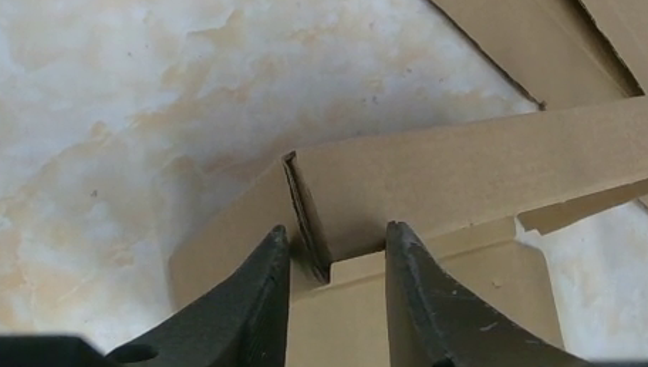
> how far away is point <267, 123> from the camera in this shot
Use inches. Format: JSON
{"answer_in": 11.2}
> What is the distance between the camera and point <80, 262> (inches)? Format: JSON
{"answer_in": 9.6}
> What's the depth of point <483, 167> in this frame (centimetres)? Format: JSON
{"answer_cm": 17.2}
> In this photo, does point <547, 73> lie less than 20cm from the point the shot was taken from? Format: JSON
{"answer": false}
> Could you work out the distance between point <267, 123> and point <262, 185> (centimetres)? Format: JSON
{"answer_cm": 12.1}
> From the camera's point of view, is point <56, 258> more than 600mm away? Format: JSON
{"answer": false}
